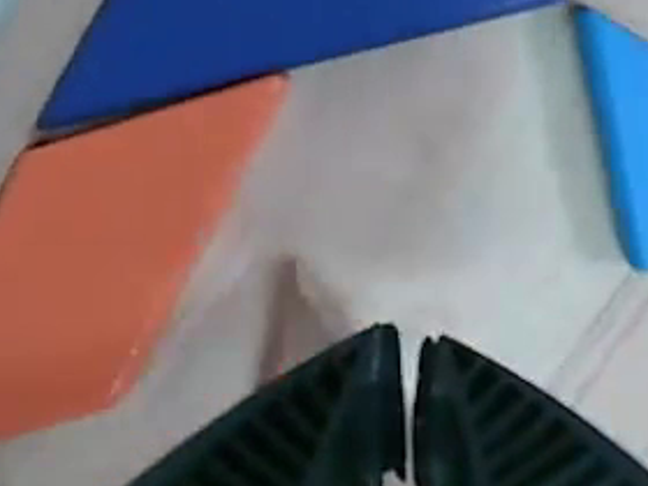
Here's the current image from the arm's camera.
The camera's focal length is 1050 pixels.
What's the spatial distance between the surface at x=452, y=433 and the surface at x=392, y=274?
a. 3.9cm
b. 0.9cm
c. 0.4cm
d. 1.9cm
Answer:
a
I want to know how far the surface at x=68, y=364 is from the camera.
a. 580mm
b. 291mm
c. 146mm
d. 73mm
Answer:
c
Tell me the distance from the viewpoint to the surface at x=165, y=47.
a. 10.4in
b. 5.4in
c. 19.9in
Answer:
b
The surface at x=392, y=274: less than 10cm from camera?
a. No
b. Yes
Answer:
a
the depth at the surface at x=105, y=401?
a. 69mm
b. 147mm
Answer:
b
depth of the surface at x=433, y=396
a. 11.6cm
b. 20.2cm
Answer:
a
